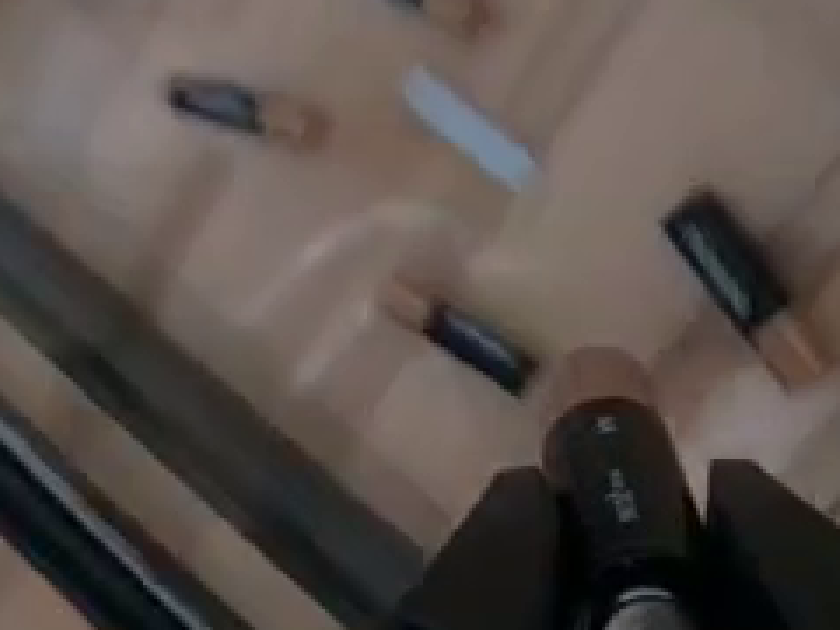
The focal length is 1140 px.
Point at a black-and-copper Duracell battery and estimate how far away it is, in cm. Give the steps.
Location: (607, 442)
Endpoints: (568, 529), (693, 514)
Size in the image = sqrt((693 - 568)^2 + (529 - 514)^2) = 126 px
True size: about 1.1 cm
Distance = focal length * true size / size in the image = 1140 * 1.1 / 126 = 10.0 cm
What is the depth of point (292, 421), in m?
0.31
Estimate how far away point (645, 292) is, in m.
0.27
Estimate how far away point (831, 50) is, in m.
0.24
